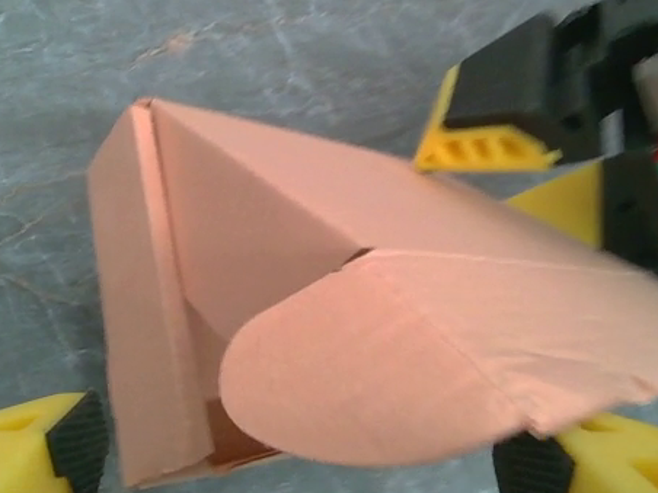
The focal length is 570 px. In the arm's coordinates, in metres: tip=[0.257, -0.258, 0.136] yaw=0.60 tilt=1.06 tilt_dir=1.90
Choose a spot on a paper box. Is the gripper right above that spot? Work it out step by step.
Paper box: at (316, 300)
Spot straight below the gripper: (301, 422)
Gap right in the picture ≈ -0.002 m
Gap up in the picture ≈ 0.016 m
Picture right, in the arm's axes = (cos(yaw), sin(yaw)) = (cos(0.60), sin(0.60)) = (0.825, 0.565)
Picture up, in the arm's axes = (-sin(yaw), cos(yaw)) = (-0.565, 0.825)
Move = gap right * picture right + gap up * picture up = -0.002 * (0.825, 0.565) + 0.016 * (-0.565, 0.825) = (-0.011, 0.012) m
Target = tip + move = (0.257, -0.258) + (-0.011, 0.012) = (0.246, -0.246) m
Distance to move = sqrt((-0.011)^2 + 0.012^2) = 0.016 m
Lined up (within 0.02 m)? 0.016 < 0.02, so yes
